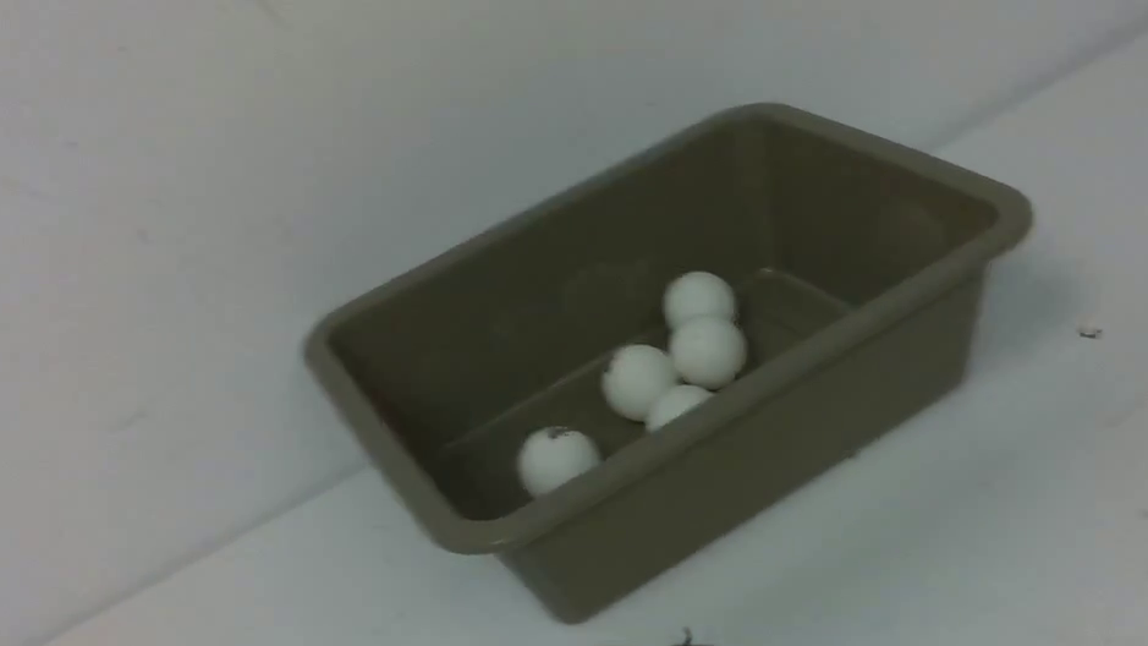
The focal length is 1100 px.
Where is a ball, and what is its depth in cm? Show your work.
Position in the image: (640, 374)
Edges: (610, 407), (661, 350)
Span in the image = √((661 − 610)² + (407 − 350)²) = 76 px
Physical span ≈ 4.0 cm
Distance from the camera = focal length × physical span / span in the image = 1100 × 4.0 / 76 = 57.9 cm
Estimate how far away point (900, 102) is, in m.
0.698
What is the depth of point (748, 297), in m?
0.653
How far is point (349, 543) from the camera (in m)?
0.575
